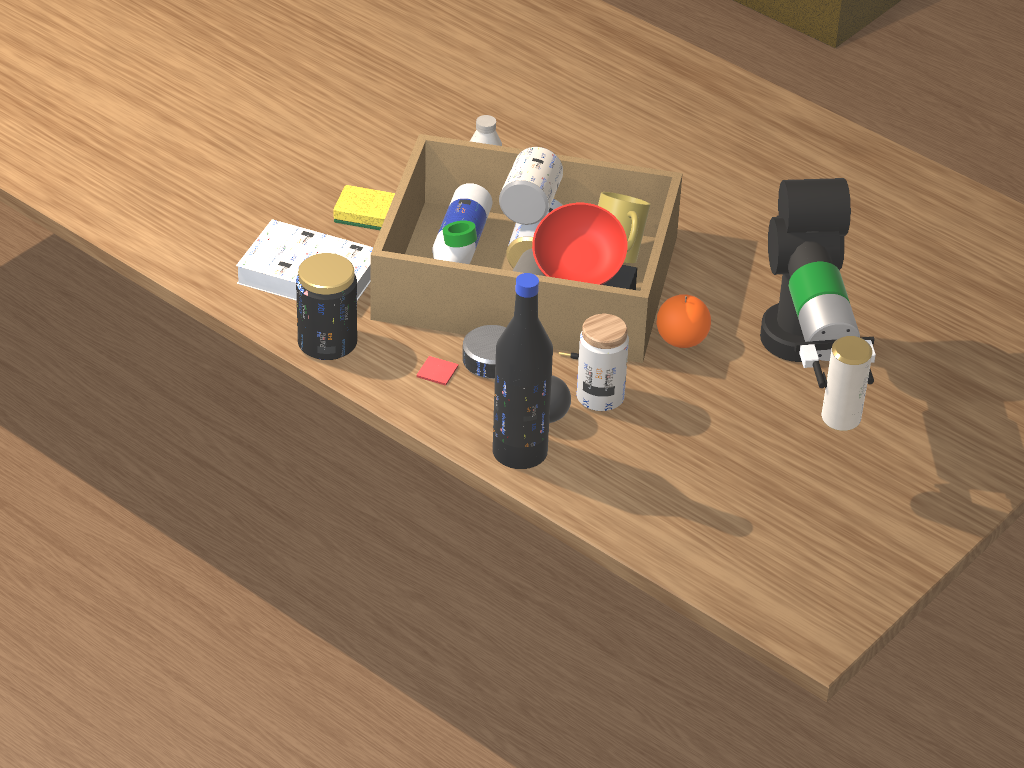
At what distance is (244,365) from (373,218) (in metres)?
0.88

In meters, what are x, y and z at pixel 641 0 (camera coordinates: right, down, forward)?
(0.275, -0.815, 5.898)

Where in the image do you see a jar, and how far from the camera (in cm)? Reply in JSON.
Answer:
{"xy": [326, 306], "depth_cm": 387.5}

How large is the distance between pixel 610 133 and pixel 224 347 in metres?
0.98

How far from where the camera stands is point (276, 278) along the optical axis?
4.04m

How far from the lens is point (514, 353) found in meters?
3.66

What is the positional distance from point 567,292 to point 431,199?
0.40m

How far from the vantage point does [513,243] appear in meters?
4.06

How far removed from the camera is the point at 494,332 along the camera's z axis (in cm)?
395.0

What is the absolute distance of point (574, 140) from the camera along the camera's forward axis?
4363 millimetres

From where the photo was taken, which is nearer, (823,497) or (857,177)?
(823,497)

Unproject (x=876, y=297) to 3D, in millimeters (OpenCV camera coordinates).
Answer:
(537, -127, 4091)

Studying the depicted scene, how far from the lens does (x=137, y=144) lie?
4321mm

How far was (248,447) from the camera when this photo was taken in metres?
4.81

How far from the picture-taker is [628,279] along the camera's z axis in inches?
157.74

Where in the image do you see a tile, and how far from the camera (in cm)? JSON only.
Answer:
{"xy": [437, 370], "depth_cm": 393.1}

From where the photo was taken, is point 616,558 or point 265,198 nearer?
point 616,558

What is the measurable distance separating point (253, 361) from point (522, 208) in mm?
1077

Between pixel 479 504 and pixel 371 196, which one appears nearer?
pixel 371 196
